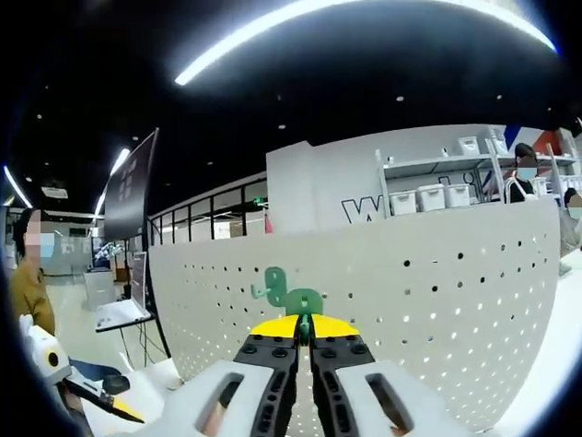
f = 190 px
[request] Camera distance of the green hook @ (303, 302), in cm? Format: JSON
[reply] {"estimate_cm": 12.3}
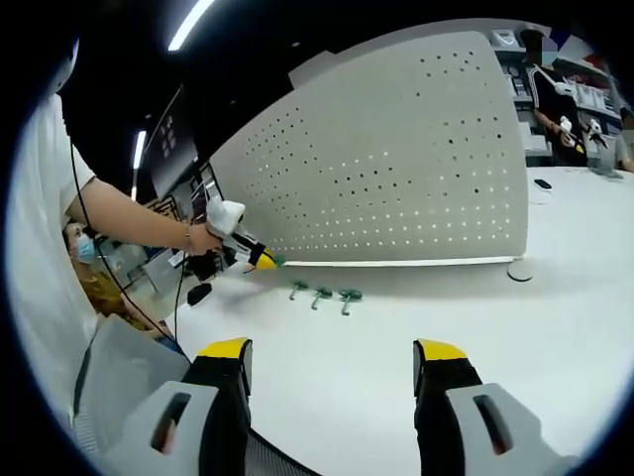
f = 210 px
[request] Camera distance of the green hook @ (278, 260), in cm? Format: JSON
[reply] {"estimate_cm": 46.1}
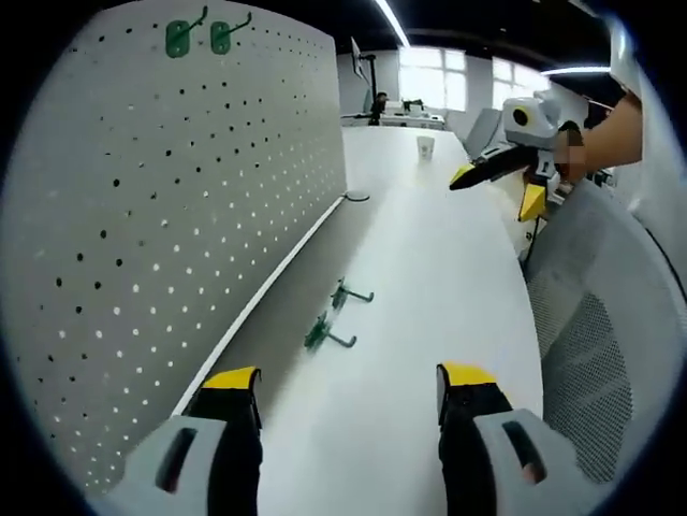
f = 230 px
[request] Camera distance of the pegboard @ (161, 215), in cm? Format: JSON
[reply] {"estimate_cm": 13.4}
